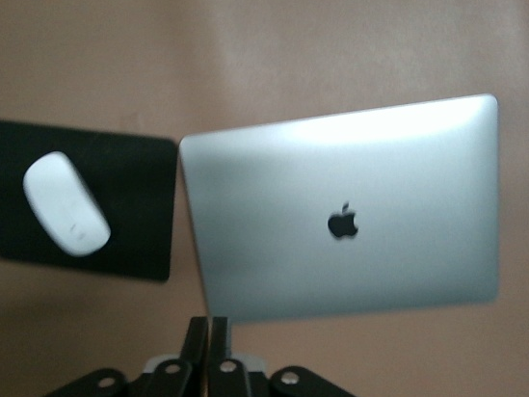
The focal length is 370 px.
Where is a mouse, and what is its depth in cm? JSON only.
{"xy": [63, 203], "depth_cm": 38.4}
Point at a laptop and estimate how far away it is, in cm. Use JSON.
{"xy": [357, 212], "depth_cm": 37.5}
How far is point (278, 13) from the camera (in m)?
0.347
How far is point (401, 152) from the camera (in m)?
0.359
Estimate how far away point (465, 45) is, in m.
0.339
